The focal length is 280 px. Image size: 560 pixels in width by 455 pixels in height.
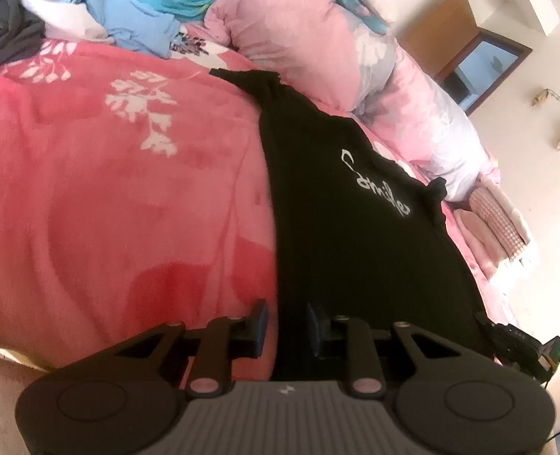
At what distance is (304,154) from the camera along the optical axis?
13.29 inches

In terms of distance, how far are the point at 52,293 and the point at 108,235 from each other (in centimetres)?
4.6

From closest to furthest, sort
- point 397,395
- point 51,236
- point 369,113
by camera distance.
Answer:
1. point 397,395
2. point 51,236
3. point 369,113

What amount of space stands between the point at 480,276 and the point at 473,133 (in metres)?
0.45

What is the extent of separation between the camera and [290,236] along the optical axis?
0.728ft

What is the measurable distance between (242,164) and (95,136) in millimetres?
131

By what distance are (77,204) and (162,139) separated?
3.65 inches

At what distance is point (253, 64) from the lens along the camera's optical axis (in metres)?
0.50

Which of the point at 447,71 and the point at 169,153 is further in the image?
the point at 447,71

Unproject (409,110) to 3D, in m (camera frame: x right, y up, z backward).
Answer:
(0.342, 0.315, -0.631)

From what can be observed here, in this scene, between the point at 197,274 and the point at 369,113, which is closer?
the point at 197,274

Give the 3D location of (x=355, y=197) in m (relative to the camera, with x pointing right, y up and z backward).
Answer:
(0.098, 0.040, -0.349)

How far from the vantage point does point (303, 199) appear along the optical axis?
0.27m

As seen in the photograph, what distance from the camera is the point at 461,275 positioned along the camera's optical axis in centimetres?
43.4

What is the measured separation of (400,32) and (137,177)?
278.8 centimetres

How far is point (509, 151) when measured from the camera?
1467 mm

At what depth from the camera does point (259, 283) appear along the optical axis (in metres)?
0.18

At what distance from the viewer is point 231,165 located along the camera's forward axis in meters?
0.23

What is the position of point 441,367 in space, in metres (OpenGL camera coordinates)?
(0.045, -0.038, -0.060)

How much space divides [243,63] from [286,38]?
0.329 feet

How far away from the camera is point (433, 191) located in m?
0.53

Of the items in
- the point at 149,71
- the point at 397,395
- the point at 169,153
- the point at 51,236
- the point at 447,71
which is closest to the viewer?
the point at 397,395

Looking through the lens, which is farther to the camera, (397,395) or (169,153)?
(169,153)
